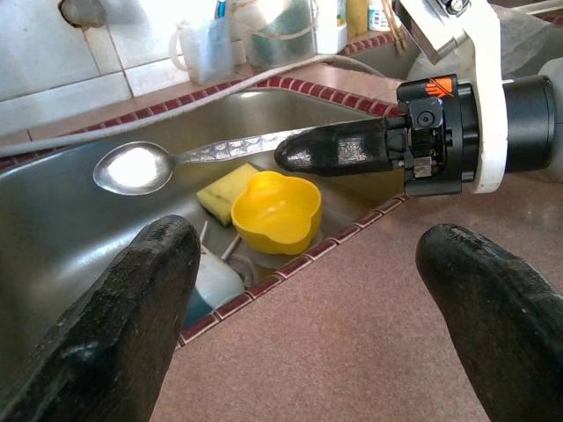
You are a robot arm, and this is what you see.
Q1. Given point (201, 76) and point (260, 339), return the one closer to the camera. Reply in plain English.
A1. Should be point (260, 339).

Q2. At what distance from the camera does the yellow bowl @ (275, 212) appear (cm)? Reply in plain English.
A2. The depth is 44.2 cm.

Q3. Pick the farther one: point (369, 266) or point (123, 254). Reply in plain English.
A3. That would be point (369, 266).

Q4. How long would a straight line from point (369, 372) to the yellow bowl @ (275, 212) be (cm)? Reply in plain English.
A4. About 30.9 cm apart.

